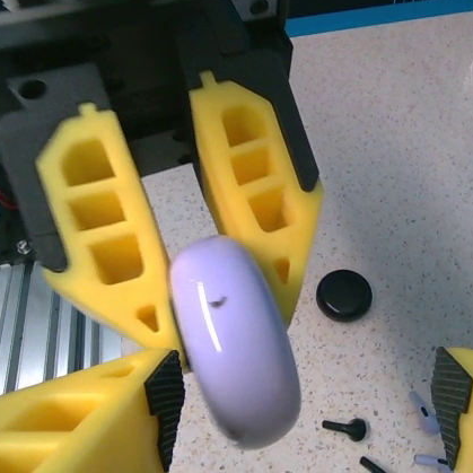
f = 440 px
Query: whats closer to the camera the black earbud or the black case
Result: The black earbud
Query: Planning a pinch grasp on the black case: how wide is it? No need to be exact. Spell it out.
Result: Forty-eight millimetres
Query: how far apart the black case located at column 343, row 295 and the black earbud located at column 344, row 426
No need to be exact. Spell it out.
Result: One hundred three millimetres
